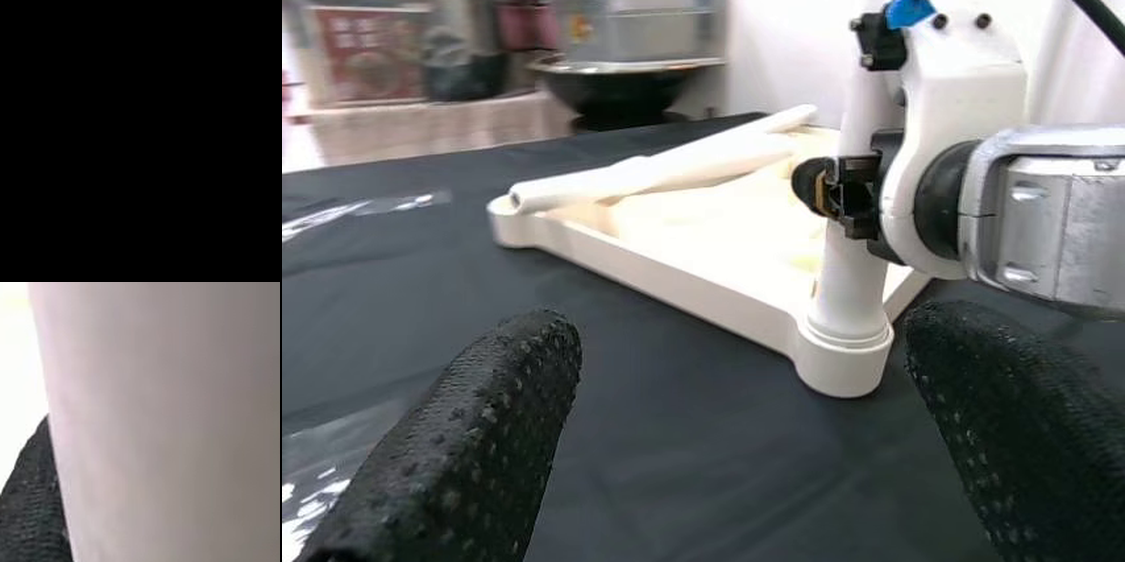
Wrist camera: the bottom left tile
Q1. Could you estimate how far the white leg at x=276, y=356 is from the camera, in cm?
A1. 5 centimeters.

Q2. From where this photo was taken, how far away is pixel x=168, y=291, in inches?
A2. 2 inches.

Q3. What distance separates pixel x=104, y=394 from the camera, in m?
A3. 0.05 meters.

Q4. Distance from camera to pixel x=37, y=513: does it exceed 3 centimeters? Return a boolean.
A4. True

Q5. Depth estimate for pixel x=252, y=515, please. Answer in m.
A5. 0.06 meters.

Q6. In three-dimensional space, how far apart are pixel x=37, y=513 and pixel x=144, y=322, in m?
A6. 0.03 meters.

